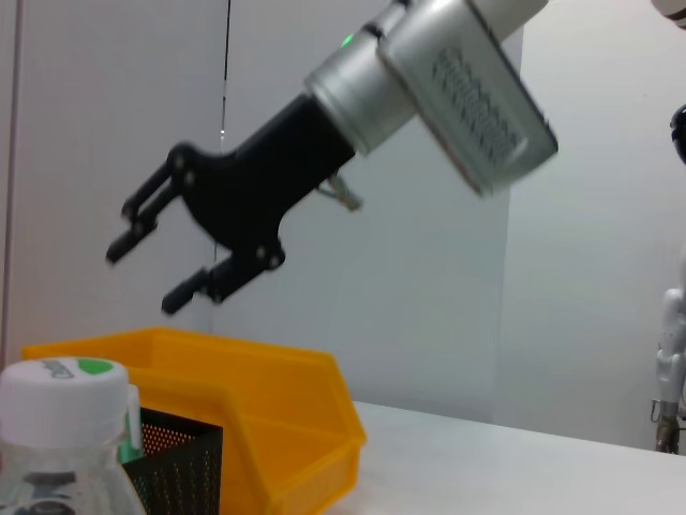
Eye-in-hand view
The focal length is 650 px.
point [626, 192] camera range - 240.9 cm.
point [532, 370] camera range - 251.1 cm.
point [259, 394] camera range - 52.9 cm.
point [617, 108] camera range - 242.4 cm.
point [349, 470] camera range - 48.2 cm.
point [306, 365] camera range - 51.3 cm.
